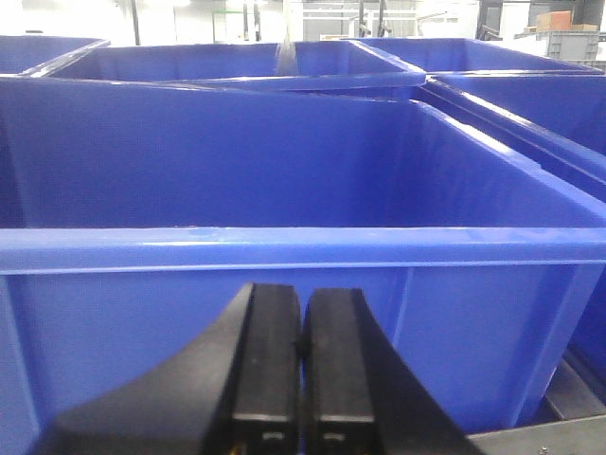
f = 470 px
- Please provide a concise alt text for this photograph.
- A dark gripper is positioned at the front edge of an open blue container, with more blue containers behind it.
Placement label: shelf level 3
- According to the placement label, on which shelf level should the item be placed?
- The item should be placed on shelf level 3.
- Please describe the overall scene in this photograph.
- Several open blue containers with raised rims are arranged close together, filling most of the view. The dark fingers of a gripper extend upward from the bottom edge, in front of the nearest container. A small part of the background is visible at the top, including some shelving at the upper right.
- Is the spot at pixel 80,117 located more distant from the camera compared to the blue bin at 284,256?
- Yes.
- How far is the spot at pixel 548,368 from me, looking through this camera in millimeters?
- ~314 mm.
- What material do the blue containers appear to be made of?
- The blue containers appear to be made of smooth, rigid plastic.
